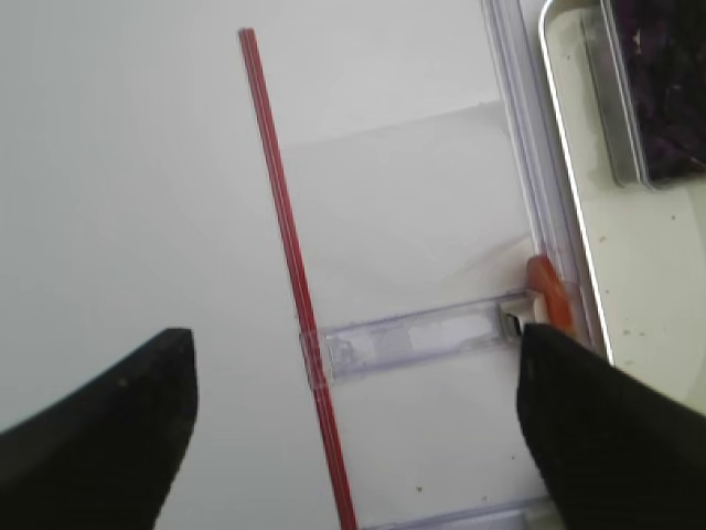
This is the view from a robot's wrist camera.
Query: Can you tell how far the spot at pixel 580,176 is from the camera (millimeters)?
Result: It's roughly 355 millimeters from the lens.
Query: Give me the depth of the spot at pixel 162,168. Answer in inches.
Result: The depth is 14.6 inches.
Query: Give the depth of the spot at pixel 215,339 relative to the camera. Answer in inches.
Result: The camera is 14.6 inches from the spot at pixel 215,339.
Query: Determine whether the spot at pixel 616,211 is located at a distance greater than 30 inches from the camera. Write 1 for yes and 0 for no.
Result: 0
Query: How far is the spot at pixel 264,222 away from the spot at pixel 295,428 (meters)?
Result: Around 0.142 meters, point to point.
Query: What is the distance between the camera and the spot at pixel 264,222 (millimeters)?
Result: 368 millimeters or so.
